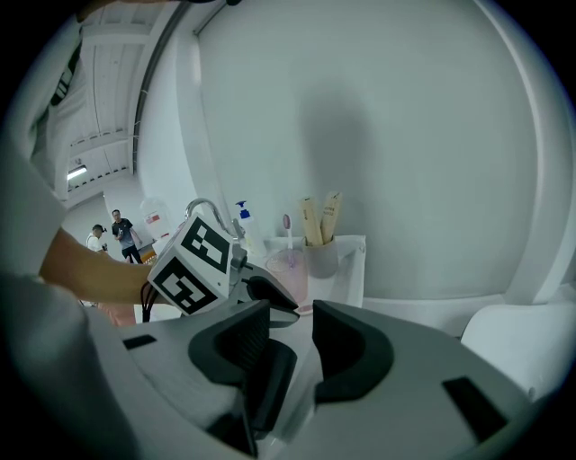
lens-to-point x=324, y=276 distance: 31 cm
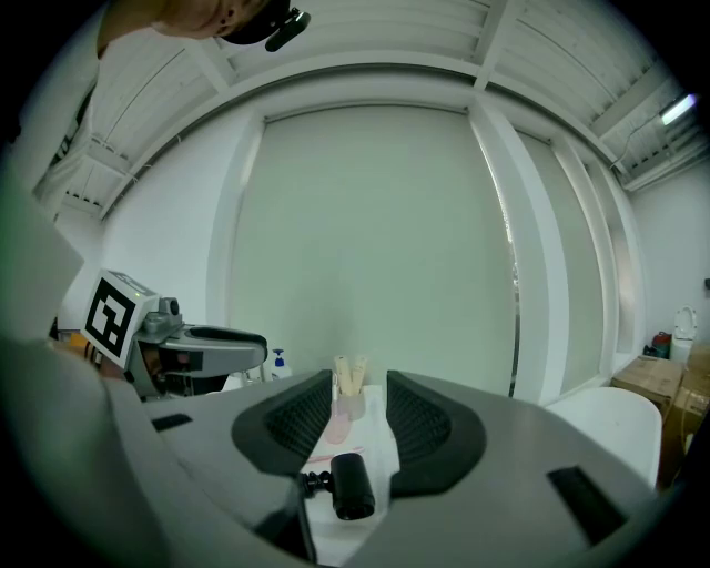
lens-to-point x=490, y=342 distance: 67 cm
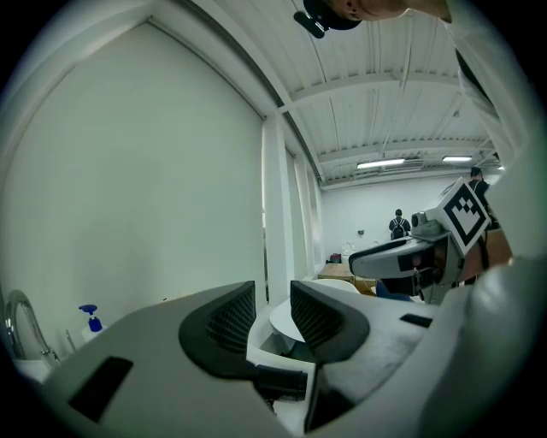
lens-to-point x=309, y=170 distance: 277 cm
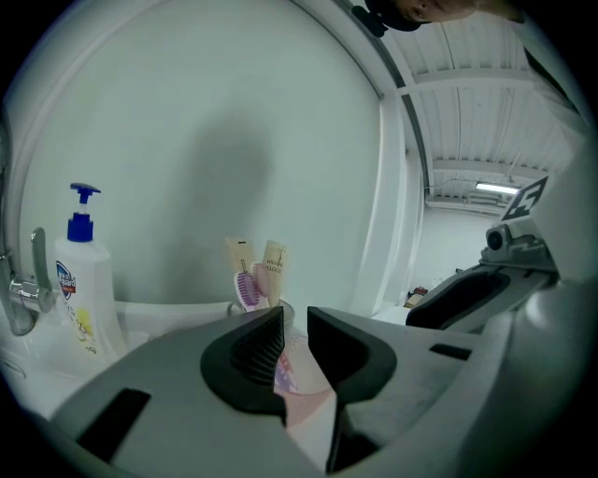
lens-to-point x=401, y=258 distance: 157 cm
